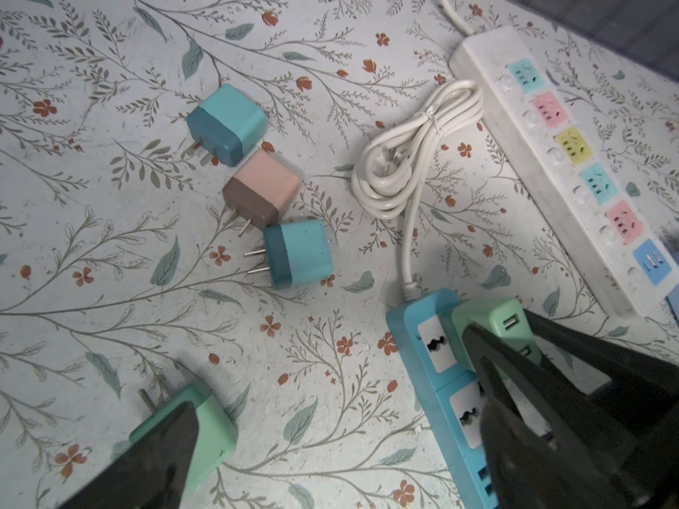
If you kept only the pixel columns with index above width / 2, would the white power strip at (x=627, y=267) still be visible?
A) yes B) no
A) yes

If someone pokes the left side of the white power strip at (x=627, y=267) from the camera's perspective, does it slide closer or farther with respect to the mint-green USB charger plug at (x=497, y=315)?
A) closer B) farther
B) farther

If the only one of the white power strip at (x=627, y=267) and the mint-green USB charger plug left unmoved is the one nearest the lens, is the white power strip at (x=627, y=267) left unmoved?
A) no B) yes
A) no

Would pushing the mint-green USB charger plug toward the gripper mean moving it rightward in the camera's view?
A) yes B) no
B) no

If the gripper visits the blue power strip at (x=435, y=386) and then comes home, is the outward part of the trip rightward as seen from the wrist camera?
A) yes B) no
A) yes

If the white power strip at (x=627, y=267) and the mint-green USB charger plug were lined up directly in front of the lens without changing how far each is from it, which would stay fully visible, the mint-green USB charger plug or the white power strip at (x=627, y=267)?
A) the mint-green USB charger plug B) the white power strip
A) the mint-green USB charger plug

